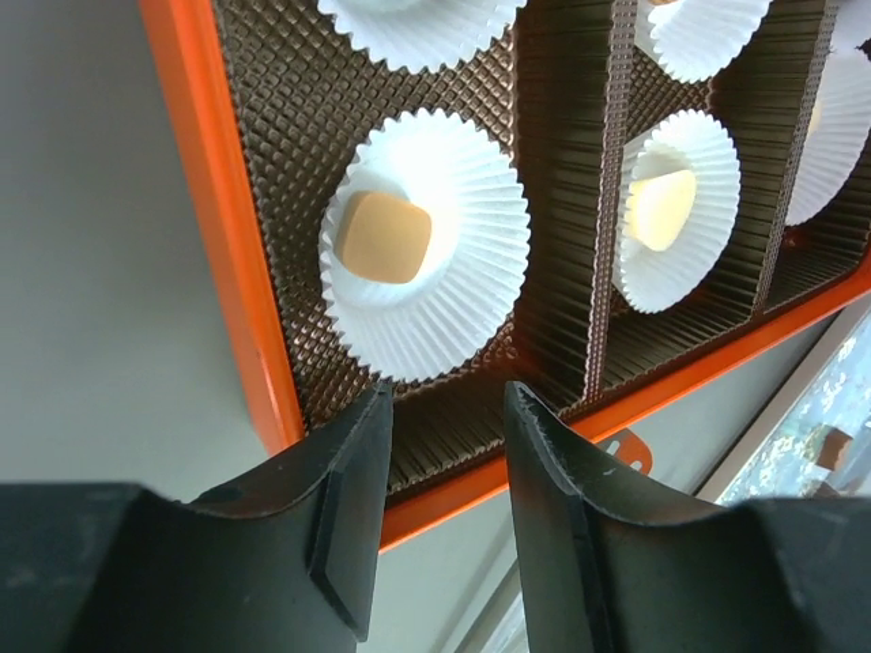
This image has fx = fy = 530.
Relative to the end effector, the tan chocolate at x=385, y=236 falls on the left.
The straight-line distance between the gripper tips and the white paper cup is 4 centimeters.
The tan chocolate at x=385, y=236 is at a depth of 15 centimeters.
The distance from the fingertips to the cream chocolate at x=663, y=207 is 12 centimeters.
